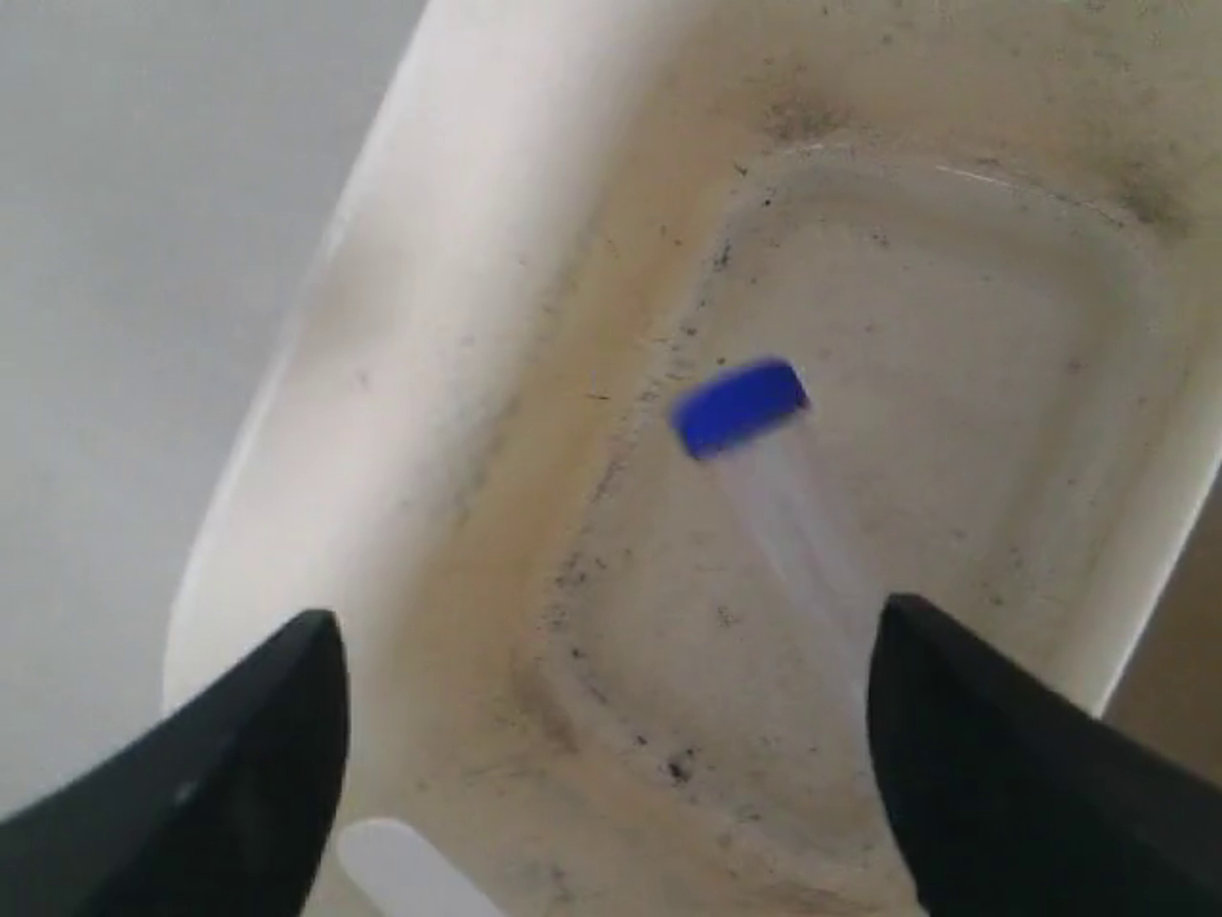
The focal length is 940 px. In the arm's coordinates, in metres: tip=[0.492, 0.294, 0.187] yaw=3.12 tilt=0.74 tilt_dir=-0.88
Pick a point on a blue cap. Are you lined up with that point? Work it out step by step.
Blue cap: pixel (749, 400)
Spot straight below the gripper: (918, 631)
Gap right in the picture ~ -0.051 m
Gap up in the picture ~ 0.073 m
Picture right, in the arm's axes = (cos(yaw), sin(yaw)) = (cos(3.12), sin(3.12)) = (-1.000, 0.022)
Picture up, in the arm's axes = (-sin(yaw), cos(yaw)) = (-0.022, -1.000)
Move = gap right * picture right + gap up * picture up = -0.051 * (-1.000, 0.022) + 0.073 * (-0.022, -1.000) = (0.049, -0.074) m
Goal = tip + move = (0.492, 0.294) + (0.049, -0.074) = (0.541, 0.220) m
Distance to move = sqrt(0.049**2 + (-0.074)**2) = 0.089 m
Lined up (within 0.02 m)? 0.089 >= 0.02, so no
